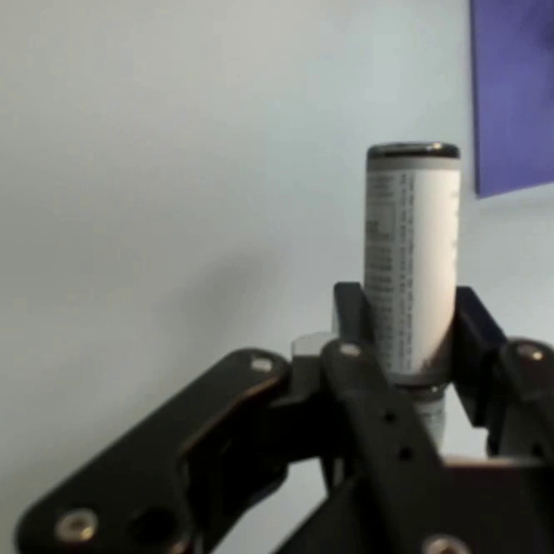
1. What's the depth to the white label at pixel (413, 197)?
14.7 centimeters
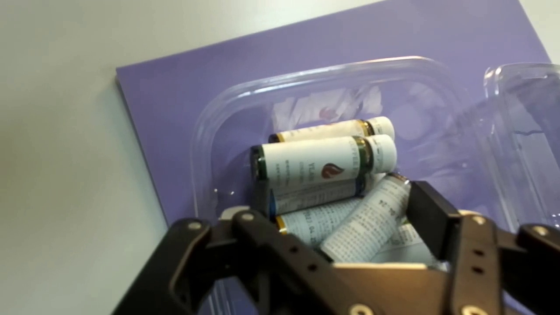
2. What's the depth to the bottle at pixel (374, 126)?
18.5 centimeters
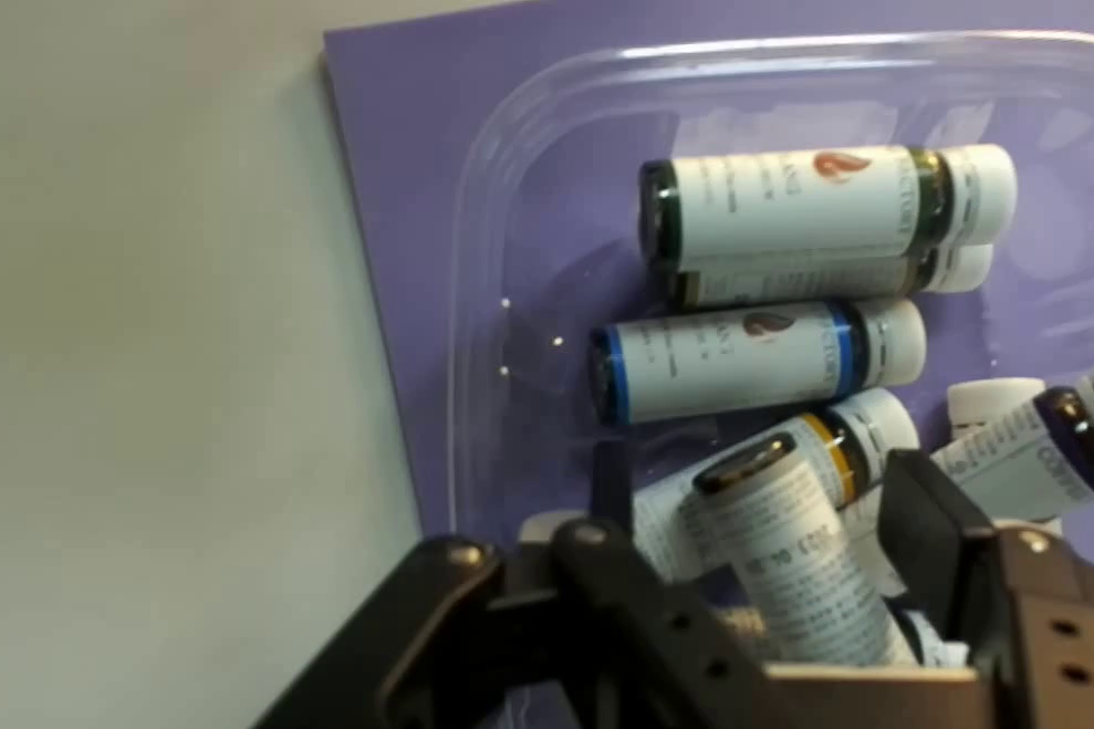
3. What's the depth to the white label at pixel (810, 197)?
16.7 centimeters
